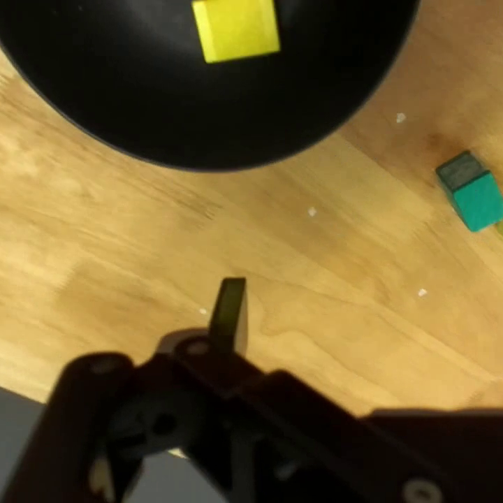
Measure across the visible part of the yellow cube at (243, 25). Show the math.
True span ≈ 3.6 cm
Edges: (198, 32), (276, 20)
Apparent span = √((276 - 198)² + (32 - 20)²) = 79 px
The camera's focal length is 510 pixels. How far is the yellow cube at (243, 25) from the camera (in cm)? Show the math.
Distance from the camera = focal length × true span / apparent span = 510 × 3.6 / 79 = 23.2 cm
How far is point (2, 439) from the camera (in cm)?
58.3
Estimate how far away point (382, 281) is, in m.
0.358
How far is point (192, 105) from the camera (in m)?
0.260
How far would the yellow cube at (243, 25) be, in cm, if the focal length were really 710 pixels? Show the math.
Distance from the camera = focal length × true span / apparent span = 710 × 3.6 / 79 = 32.4 cm
